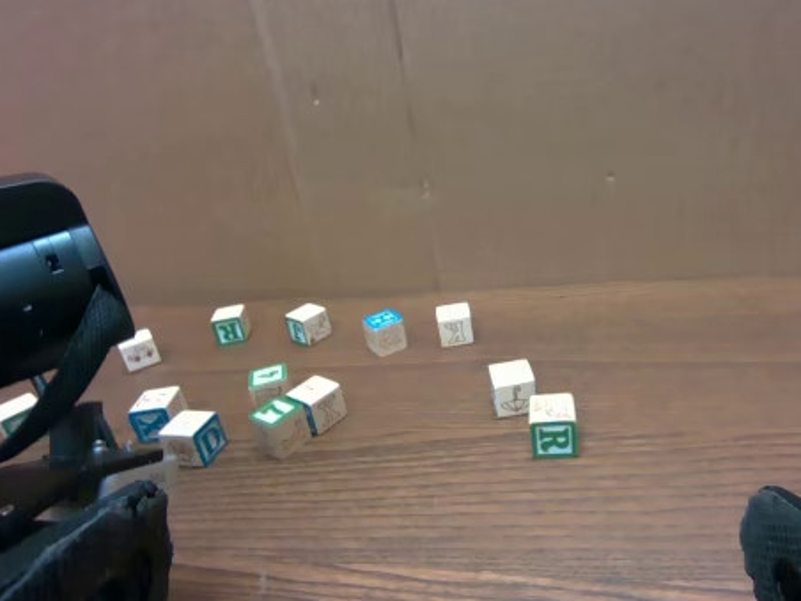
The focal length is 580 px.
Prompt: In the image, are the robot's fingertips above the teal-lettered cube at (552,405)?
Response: no

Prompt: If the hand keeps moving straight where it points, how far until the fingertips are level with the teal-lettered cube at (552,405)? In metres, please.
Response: 0.251 metres

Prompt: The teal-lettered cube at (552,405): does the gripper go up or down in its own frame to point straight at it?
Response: down

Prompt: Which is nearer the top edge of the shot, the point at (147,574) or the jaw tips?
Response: the jaw tips

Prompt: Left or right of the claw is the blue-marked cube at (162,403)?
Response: left

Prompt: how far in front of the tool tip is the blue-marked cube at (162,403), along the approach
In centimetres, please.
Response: 30.7 centimetres

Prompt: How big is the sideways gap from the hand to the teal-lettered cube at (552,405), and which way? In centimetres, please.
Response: 5.3 centimetres to the right

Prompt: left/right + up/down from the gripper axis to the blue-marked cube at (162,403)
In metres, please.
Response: 0.247 metres to the left and 0.191 metres down

